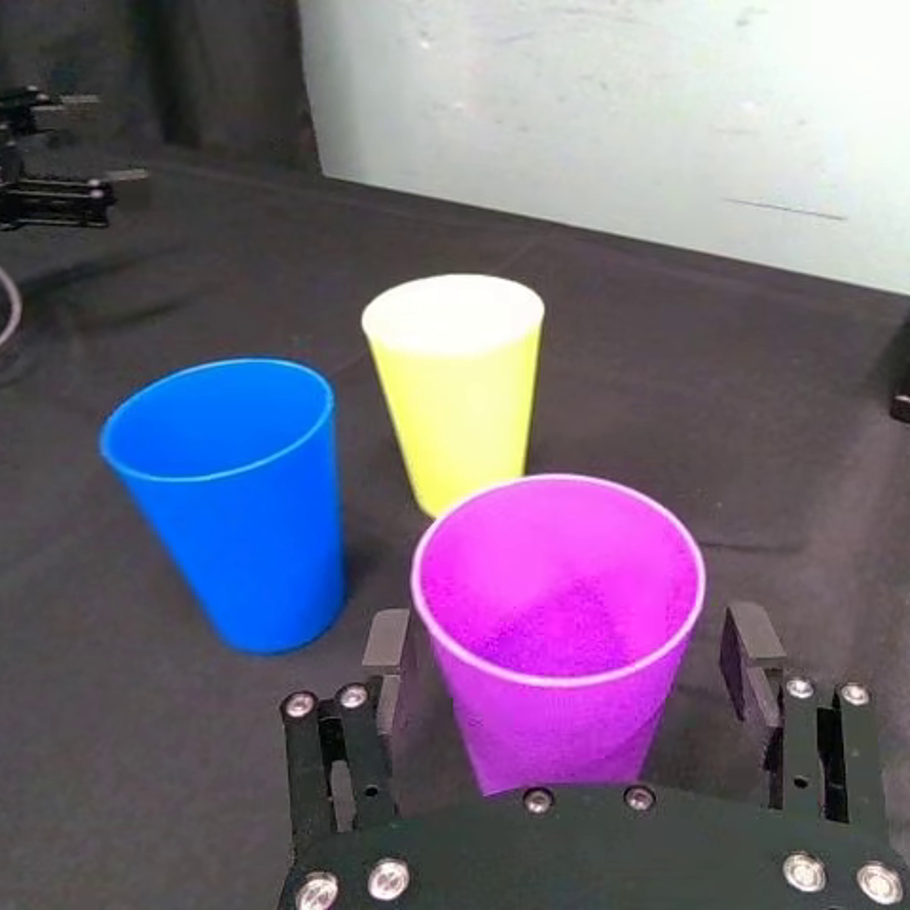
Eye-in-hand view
Input: I need the width of the blue cup near (220, 450). No need to be exact.
Output: The blue cup near (220, 450): about 6 cm.
